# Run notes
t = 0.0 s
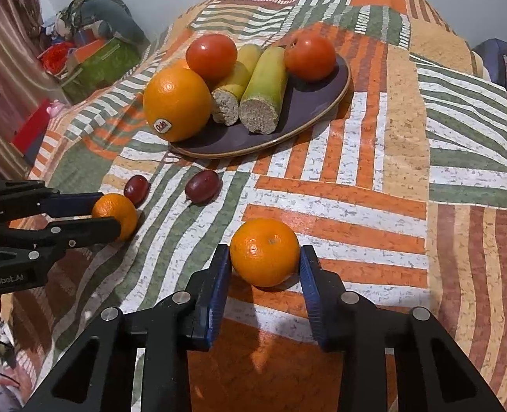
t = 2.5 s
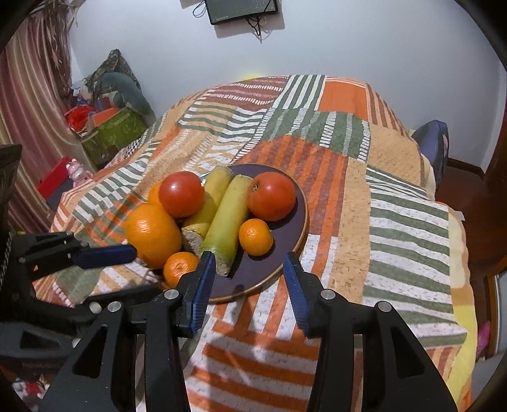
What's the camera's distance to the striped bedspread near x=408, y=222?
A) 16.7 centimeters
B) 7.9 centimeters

A

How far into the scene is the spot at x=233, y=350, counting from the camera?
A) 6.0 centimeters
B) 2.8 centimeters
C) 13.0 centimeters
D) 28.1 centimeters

C

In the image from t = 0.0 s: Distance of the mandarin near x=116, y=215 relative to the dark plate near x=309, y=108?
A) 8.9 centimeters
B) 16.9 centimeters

B

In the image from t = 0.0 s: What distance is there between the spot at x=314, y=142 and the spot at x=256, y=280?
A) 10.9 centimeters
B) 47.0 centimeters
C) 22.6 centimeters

A

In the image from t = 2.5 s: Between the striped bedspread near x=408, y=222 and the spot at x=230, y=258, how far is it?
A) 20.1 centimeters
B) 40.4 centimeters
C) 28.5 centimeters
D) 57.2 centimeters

A

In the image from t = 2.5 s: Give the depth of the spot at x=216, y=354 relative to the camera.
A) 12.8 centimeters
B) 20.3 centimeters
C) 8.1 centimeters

A

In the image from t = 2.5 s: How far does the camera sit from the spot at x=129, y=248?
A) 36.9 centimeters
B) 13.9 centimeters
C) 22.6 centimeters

B

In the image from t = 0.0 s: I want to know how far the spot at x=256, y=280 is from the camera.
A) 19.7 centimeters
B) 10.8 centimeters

B

